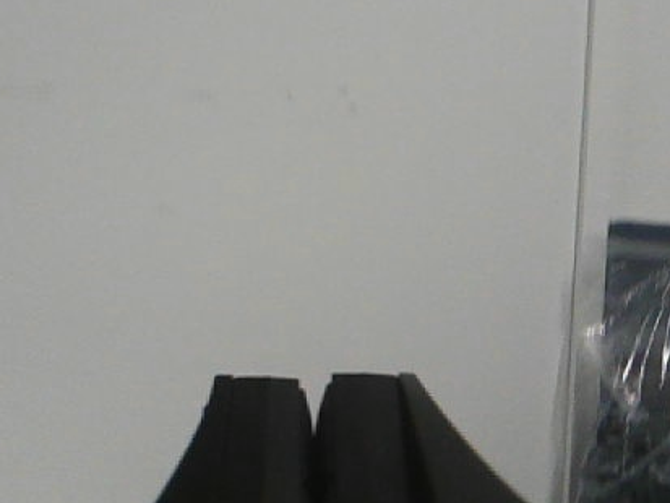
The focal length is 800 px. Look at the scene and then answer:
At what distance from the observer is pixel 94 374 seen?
0.777 meters

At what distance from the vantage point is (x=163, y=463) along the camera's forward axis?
77.3 cm

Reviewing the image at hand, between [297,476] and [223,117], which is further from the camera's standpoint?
[223,117]

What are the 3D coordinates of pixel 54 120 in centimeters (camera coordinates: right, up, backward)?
(-27.8, 12.9, -78.2)

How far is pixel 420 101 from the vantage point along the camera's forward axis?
0.797 m

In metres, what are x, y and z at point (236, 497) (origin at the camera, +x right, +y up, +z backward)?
(-0.010, -0.026, -0.085)

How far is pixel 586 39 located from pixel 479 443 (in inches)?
16.29

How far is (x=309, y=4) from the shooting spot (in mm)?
794

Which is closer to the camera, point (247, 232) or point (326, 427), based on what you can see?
point (326, 427)

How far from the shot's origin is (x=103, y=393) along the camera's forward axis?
0.776 metres

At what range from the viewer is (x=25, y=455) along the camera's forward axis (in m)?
0.773

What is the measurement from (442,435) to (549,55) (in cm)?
76.6

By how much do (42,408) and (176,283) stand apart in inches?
6.84

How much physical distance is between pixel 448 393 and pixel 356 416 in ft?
2.318

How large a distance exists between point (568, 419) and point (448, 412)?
0.116m

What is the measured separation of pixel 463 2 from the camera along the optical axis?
800mm

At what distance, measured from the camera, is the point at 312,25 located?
794 millimetres

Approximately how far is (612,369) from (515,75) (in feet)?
0.975

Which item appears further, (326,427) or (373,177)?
(373,177)

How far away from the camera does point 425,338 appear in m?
0.790

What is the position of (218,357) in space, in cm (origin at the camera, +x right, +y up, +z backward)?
(-11.4, -10.4, -78.1)
